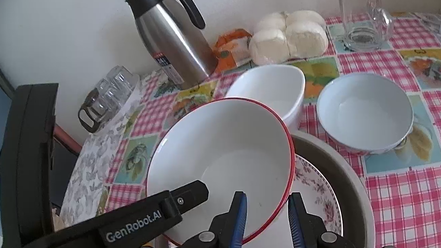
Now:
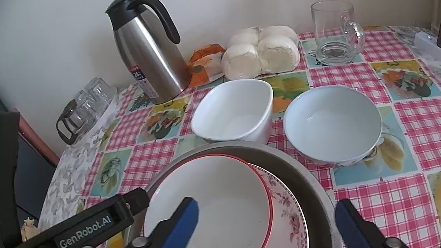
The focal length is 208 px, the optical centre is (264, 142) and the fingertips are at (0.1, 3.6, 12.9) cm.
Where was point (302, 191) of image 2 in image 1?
[337, 180]
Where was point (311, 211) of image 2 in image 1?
[346, 198]
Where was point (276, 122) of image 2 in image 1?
[307, 108]
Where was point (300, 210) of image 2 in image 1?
[334, 198]
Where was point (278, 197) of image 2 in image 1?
[312, 184]
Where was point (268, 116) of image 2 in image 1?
[301, 102]
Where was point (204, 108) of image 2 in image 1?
[234, 94]
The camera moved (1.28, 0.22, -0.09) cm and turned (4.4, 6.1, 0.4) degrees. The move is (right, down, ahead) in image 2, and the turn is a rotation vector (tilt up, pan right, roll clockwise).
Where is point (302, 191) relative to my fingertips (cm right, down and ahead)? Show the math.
In image 1: (337, 180)
Lens distortion: too large to triangulate
Estimated depth ~ 18.1 cm
Right of the camera ~ 3.5 cm
Down from the camera ~ 4.4 cm
From the fingertips = (right, down, depth) - fingertips = (3.5, 4.4, 18.1) - (0.1, 3.6, 12.9) = (3.4, 0.8, 5.2) cm
Is that point where the fingertips would close? no
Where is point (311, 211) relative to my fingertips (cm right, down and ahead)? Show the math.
In image 1: (346, 198)
Lens distortion: too large to triangulate
Estimated depth ~ 16.8 cm
Right of the camera ~ 4.0 cm
Down from the camera ~ 5.8 cm
From the fingertips = (right, down, depth) - fingertips = (4.0, 5.8, 16.8) - (0.1, 3.6, 12.9) = (3.9, 2.2, 3.9) cm
Is that point where the fingertips would close? no
